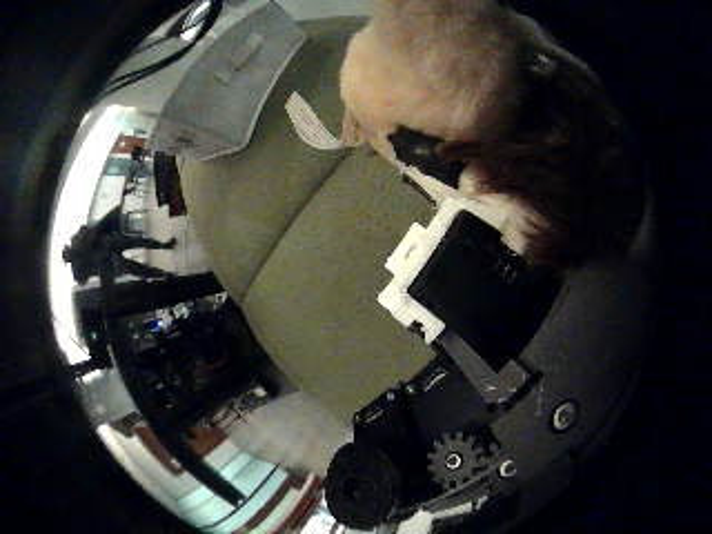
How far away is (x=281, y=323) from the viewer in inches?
9.81

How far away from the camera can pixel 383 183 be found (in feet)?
0.583

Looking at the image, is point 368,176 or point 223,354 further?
point 223,354

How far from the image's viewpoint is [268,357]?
0.338 meters

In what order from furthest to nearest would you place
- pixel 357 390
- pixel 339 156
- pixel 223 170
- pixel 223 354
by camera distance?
1. pixel 223 354
2. pixel 223 170
3. pixel 357 390
4. pixel 339 156

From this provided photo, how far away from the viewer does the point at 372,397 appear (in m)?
0.208

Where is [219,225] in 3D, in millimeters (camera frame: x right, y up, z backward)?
(-266, 72, -275)

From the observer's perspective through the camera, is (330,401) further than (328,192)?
Yes

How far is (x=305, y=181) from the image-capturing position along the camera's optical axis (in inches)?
8.14

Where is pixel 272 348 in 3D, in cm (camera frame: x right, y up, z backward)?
(-14.6, -15.7, -26.7)

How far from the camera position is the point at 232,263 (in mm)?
274

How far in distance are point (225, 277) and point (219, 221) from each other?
0.113 meters

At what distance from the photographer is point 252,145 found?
0.227 metres

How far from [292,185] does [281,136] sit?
9.2 cm

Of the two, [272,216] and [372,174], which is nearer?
[372,174]

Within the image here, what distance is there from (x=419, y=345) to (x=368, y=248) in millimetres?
133

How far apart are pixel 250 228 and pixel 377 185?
20.8cm

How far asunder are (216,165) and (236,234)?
0.605 feet

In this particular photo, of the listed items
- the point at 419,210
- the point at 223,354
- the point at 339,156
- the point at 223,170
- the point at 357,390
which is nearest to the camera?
the point at 419,210

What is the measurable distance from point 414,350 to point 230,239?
347mm

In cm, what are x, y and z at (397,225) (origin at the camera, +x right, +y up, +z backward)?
(4.8, 3.9, -17.8)

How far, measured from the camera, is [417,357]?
18.3 cm

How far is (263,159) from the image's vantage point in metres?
0.222
